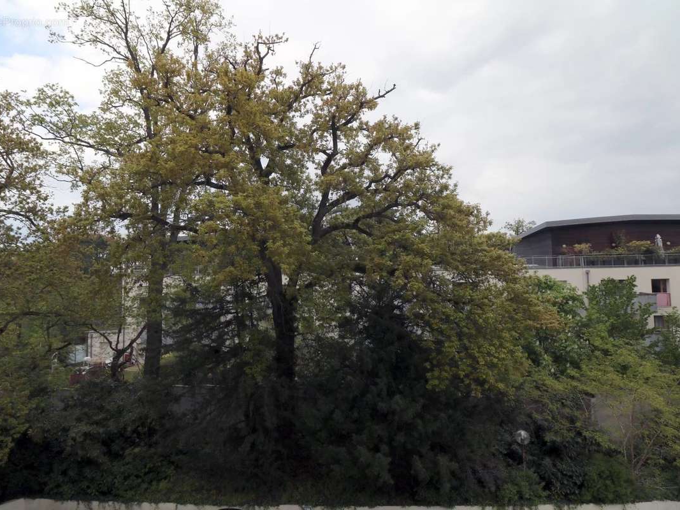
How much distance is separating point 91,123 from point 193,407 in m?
10.1

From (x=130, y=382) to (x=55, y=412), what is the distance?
2.36 m

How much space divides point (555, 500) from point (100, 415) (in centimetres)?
1325

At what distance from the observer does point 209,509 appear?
46.7ft

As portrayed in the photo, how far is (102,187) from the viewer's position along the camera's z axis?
12137 millimetres

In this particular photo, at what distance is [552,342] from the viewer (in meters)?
18.6

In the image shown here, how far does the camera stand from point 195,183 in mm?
13670

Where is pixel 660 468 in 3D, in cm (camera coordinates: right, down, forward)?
(959, 637, 1561)

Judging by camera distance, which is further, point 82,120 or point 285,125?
point 82,120

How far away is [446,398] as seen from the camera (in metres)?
13.7

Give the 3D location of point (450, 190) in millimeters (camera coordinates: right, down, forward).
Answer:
(3022, -1746, 14221)

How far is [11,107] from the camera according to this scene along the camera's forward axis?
1407 centimetres

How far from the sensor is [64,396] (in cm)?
1567

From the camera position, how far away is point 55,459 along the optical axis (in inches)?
599

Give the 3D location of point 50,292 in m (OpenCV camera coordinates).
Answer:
(-8.08, 1.04, 14.57)

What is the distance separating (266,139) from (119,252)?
4626 mm

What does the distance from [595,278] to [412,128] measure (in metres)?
21.6

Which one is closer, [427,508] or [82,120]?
[427,508]

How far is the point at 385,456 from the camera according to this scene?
13.4 m

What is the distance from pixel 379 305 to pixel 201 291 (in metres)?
5.01
